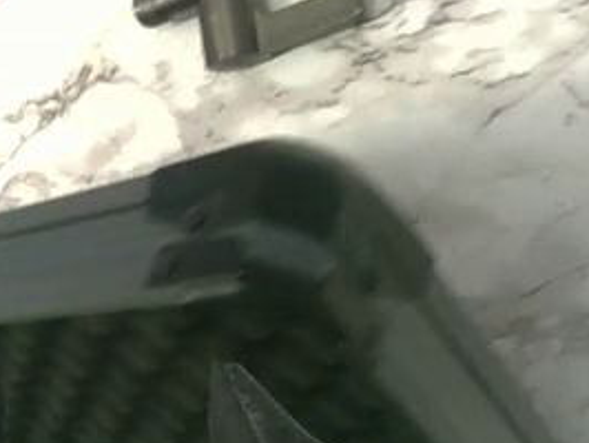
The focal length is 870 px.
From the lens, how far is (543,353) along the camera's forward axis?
0.351 meters

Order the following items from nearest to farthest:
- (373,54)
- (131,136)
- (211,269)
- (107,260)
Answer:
(211,269) → (107,260) → (373,54) → (131,136)

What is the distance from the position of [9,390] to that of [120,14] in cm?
21.9

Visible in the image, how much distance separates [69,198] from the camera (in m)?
0.227

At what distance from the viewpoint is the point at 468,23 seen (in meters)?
0.356

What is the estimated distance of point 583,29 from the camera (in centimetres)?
33.4

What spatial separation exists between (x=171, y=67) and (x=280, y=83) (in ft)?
0.214

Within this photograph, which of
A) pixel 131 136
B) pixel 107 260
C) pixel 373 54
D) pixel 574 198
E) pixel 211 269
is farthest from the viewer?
pixel 131 136

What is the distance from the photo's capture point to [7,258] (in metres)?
0.227

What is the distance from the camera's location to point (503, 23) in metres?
0.349

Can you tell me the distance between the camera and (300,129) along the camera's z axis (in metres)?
0.400

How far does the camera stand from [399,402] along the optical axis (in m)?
0.194

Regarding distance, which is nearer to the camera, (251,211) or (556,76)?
(251,211)

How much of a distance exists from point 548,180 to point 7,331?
20.6 centimetres

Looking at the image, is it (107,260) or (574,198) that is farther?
(574,198)

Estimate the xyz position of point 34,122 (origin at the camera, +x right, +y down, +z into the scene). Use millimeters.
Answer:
(-152, -58, 496)

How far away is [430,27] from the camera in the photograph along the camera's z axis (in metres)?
0.364

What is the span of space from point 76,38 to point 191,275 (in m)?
0.328

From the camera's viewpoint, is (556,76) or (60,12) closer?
(556,76)

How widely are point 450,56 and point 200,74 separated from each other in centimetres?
12.6

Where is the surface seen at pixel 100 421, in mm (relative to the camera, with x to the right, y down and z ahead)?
(-73, 76, 319)

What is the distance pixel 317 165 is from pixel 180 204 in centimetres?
3.3

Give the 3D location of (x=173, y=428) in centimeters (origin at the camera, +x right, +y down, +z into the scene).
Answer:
(-4.3, 7.3, 30.2)
